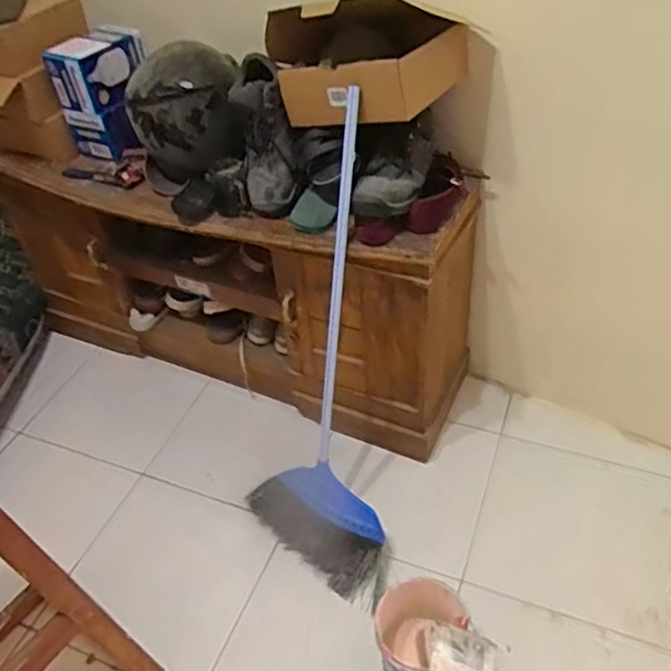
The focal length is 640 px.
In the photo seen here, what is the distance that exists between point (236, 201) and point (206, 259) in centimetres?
30.5

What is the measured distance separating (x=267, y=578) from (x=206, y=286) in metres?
0.651

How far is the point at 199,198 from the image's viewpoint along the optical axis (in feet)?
3.945

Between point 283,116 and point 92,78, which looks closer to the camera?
point 283,116

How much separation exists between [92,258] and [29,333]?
29.8cm

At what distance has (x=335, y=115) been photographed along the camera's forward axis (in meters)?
1.135

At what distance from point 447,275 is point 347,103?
38.5 cm

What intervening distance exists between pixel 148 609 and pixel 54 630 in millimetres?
552

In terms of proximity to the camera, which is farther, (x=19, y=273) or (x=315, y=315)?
(x=19, y=273)

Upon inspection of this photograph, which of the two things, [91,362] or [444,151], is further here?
[91,362]

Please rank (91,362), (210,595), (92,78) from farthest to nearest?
(91,362) → (210,595) → (92,78)

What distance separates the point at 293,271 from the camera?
4.333 ft

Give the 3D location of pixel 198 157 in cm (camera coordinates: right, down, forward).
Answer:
(-28.0, -36.5, 130.4)

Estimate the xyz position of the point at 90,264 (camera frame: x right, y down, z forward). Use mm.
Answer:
(-623, -180, 1615)

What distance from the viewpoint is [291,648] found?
1226 millimetres

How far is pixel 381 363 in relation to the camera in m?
1.357

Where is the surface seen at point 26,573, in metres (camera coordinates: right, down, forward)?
(-0.410, 0.317, 0.845)

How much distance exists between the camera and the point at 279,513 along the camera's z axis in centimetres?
134.3

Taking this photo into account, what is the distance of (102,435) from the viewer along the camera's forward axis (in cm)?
156.0

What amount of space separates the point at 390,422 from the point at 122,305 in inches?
29.93

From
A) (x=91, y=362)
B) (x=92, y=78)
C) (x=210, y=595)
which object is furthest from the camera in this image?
(x=91, y=362)

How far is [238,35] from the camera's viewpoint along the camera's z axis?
5.848 ft

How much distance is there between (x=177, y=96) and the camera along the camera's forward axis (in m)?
1.179
